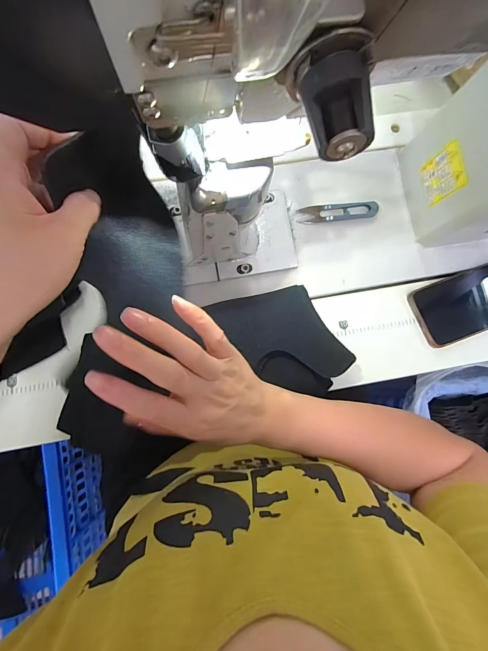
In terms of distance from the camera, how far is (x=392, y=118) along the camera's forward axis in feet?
1.45

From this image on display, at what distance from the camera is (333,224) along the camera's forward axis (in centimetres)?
42.0

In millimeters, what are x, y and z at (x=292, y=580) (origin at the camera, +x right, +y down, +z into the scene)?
(28, 149, 197)

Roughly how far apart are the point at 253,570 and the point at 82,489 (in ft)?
1.81

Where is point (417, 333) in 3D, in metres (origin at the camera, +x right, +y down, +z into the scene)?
(0.216, 0.008, 0.415)

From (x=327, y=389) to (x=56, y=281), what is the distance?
0.993 ft

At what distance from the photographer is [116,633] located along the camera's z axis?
0.17 m

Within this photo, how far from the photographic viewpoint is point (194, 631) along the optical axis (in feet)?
0.57

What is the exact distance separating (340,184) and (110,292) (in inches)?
12.93

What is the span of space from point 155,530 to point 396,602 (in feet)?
0.47

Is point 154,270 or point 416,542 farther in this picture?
point 154,270

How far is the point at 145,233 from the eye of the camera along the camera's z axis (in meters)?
0.26

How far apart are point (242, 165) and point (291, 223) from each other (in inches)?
7.63

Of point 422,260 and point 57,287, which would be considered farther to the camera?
point 422,260

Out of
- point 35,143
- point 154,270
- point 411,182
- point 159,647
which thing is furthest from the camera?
point 411,182

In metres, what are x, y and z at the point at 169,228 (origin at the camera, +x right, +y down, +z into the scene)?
(-0.063, -0.082, 0.275)

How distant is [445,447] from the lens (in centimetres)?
32.3

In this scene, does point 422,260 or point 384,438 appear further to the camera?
point 422,260

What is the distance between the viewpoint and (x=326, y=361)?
1.253 feet

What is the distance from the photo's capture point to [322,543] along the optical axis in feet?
0.69

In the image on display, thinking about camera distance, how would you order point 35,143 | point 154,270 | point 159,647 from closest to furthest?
point 159,647
point 35,143
point 154,270

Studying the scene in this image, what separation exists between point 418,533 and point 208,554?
13.9cm

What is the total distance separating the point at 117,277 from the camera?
0.820ft
